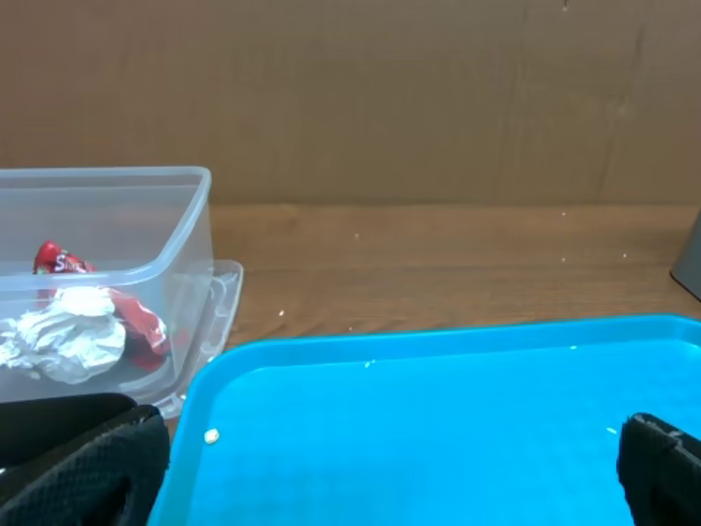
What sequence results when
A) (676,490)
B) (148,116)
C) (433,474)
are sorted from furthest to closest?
(148,116) > (433,474) > (676,490)

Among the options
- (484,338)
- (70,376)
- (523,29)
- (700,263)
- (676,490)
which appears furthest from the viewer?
(523,29)

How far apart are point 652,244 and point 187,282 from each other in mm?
492

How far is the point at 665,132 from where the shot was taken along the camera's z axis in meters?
0.567

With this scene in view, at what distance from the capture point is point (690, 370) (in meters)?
0.335

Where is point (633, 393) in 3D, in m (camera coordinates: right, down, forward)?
(0.201, 0.093, 0.319)

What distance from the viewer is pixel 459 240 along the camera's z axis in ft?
1.734

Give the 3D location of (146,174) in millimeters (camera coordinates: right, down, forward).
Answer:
(-171, -75, 418)

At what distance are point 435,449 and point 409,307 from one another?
15.2 cm

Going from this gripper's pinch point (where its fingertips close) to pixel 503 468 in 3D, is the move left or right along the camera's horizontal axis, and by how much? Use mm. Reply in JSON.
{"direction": "right", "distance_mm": 82}

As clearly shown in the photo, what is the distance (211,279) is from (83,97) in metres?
0.295

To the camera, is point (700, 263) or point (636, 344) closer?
point (636, 344)

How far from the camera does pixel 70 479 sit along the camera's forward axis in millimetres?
72

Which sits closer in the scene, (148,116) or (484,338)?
(484,338)

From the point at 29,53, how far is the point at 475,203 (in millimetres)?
532

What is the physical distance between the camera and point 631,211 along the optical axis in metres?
0.593

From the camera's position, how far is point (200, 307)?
1.296ft

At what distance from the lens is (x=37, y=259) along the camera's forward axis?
1.253 ft

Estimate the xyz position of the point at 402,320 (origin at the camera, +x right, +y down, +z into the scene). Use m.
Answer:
(0.045, 0.049, 0.401)

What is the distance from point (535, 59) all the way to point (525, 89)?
35 mm

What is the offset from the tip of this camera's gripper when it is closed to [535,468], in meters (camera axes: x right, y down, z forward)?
(0.102, 0.088, 0.177)

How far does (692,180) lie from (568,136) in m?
0.196

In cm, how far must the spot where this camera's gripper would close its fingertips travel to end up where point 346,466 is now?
20.3

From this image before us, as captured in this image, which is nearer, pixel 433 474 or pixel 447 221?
pixel 433 474

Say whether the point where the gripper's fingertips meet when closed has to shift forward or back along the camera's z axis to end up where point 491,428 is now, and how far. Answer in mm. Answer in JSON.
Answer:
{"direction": "forward", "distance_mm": 203}

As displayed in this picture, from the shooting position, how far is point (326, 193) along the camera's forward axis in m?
0.613

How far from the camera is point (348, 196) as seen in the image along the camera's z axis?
614mm
